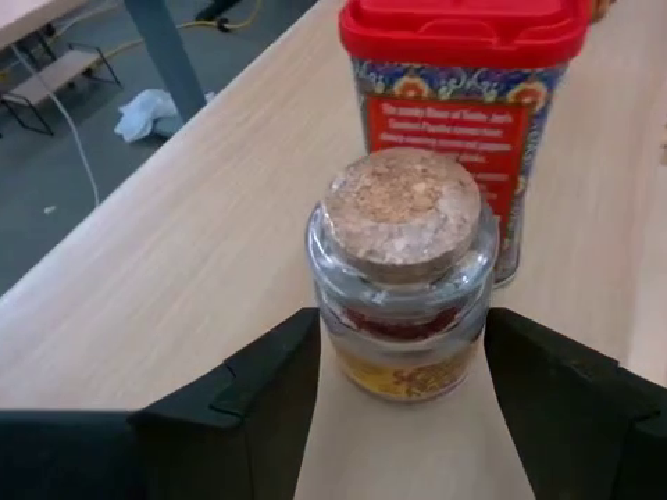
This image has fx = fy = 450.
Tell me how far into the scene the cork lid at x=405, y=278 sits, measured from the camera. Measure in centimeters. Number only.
8.7
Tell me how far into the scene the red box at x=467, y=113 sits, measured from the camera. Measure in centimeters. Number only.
9.5
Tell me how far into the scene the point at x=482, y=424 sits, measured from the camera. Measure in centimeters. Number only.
11.7
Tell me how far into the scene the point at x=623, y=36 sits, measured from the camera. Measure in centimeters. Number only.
21.7
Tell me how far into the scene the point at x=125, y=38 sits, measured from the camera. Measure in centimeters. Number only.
255.8
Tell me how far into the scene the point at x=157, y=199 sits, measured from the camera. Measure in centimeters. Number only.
19.2
